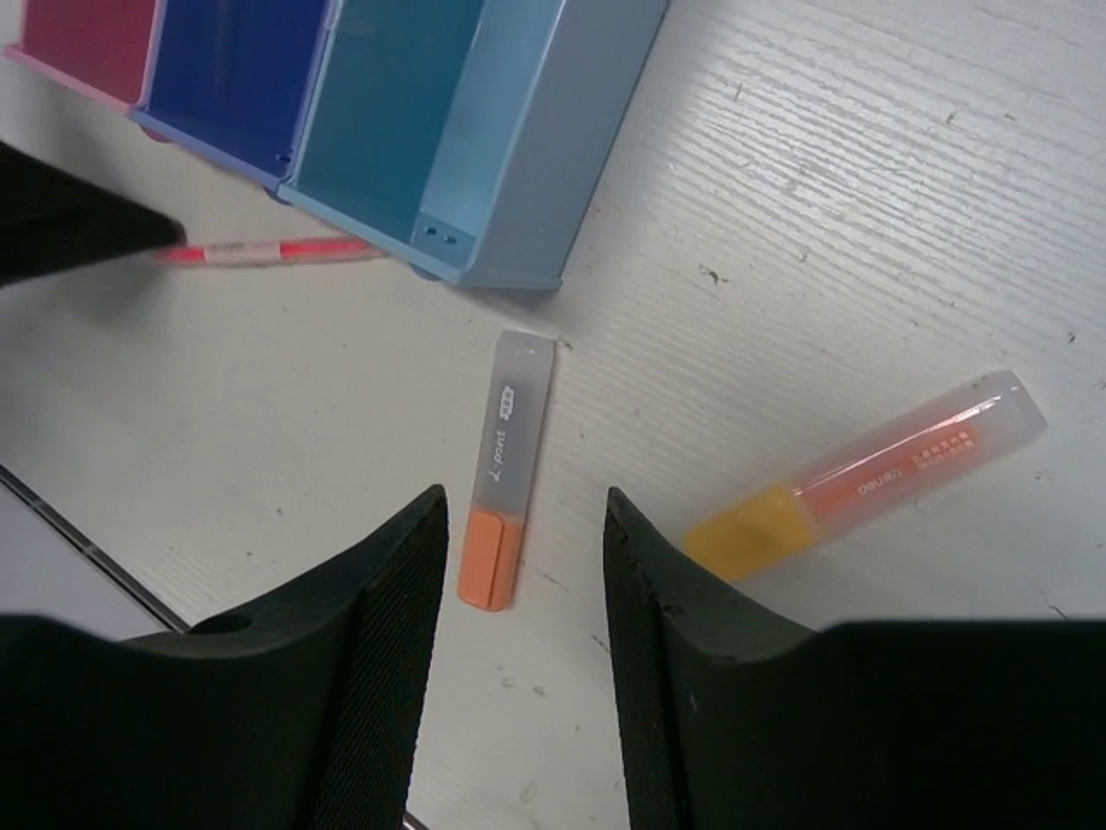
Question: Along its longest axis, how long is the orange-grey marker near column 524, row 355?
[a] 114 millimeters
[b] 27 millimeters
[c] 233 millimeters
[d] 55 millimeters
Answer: a

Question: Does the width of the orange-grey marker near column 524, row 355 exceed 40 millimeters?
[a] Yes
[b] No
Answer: b

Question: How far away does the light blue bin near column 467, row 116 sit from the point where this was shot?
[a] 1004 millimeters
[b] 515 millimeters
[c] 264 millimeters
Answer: c

